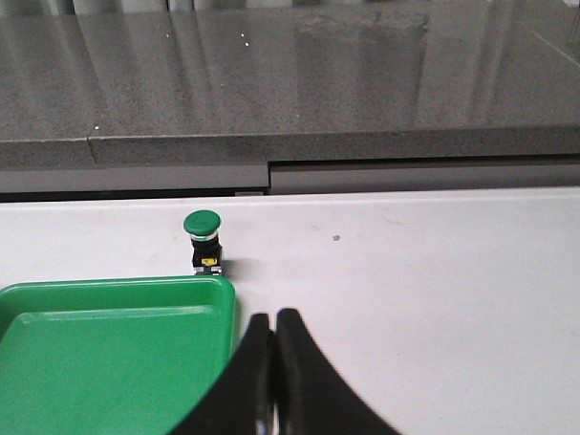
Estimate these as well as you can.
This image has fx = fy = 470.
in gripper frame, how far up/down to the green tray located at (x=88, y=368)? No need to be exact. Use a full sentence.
The up/down move of the end effector in its own frame that lines it up with the green tray located at (x=88, y=368) is 21 centimeters down.

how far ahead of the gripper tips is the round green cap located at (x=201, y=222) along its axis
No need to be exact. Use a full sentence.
The forward distance from the fingertips along the gripper's pointing direction to the round green cap located at (x=201, y=222) is 35 centimeters.

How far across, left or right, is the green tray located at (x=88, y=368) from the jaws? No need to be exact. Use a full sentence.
The left/right gap between the gripper fingers and the green tray located at (x=88, y=368) measures 17 centimeters left.

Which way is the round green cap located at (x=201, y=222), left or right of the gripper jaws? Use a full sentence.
To line up with the round green cap located at (x=201, y=222), the gripper must shift left.

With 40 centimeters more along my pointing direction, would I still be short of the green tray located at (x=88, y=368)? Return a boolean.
false

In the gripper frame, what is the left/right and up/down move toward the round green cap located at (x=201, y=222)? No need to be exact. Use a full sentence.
To center the round green cap located at (x=201, y=222) on the tool axis, the gripper moves 8 centimeters left and 10 centimeters down.

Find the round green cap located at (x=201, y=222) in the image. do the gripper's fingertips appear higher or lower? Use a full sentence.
The gripper's fingertips are lower in the image.

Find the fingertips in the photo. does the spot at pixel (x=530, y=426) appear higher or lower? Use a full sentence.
In the photo, the spot at pixel (x=530, y=426) appears lower than the fingertips.

